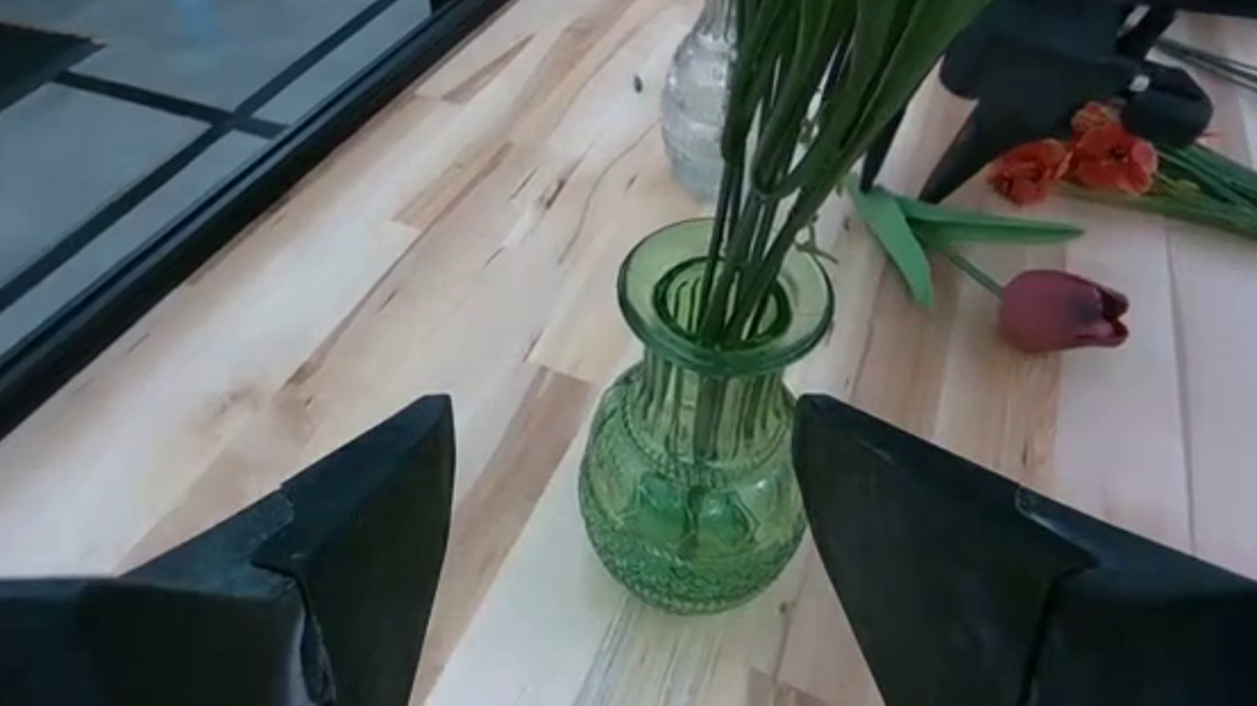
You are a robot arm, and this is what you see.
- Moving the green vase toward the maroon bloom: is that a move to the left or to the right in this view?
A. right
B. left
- A
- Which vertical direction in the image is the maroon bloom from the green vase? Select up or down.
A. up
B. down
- A
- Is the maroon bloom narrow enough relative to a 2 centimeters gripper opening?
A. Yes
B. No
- B
